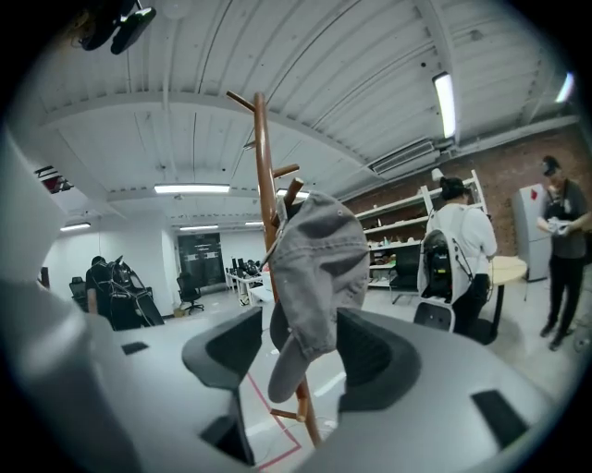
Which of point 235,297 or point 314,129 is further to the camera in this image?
point 235,297

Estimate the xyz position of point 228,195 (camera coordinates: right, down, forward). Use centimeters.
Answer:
(-155.5, -96.0, 293.2)

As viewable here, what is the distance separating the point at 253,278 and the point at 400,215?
3655 millimetres

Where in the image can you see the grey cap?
[320, 268]

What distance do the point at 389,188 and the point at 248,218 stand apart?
167.87 inches

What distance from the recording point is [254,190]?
10.489 ft

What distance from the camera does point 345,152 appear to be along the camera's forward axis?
206.4cm

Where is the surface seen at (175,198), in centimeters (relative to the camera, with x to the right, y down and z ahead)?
(-216.7, -70.0, 197.4)

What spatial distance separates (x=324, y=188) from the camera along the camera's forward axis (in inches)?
148.79

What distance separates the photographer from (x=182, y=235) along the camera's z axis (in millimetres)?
4313

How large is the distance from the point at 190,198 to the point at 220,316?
2.92 metres

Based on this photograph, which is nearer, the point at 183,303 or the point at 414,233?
the point at 414,233

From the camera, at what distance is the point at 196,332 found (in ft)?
6.92

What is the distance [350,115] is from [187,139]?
2142 millimetres

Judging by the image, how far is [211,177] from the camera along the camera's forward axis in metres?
2.29

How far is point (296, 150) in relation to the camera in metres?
2.08

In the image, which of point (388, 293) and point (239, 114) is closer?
point (239, 114)

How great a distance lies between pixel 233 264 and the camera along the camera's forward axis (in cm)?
435.4
